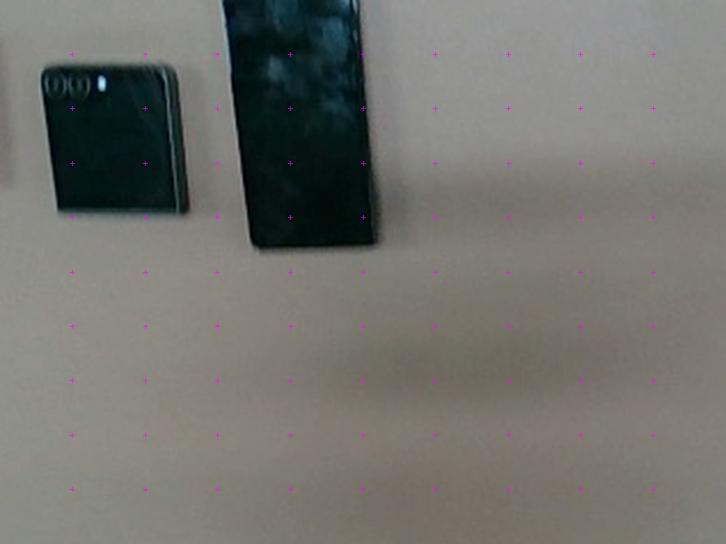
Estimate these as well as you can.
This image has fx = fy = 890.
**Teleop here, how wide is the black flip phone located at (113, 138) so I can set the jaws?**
2.9 inches

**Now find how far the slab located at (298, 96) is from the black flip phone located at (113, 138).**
4.2 inches

